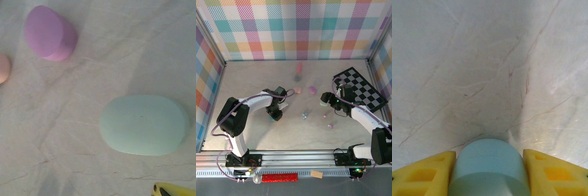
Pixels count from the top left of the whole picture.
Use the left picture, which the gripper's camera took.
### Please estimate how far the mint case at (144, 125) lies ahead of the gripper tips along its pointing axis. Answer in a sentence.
Looking down the gripper's axis, the fingertips are behind the mint case at (144, 125) by 5.8 centimeters.

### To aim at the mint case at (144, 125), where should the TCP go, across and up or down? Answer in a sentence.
To center the mint case at (144, 125) on the tool axis, the gripper moves 4.9 centimeters to the right and 0.1 centimeters up.

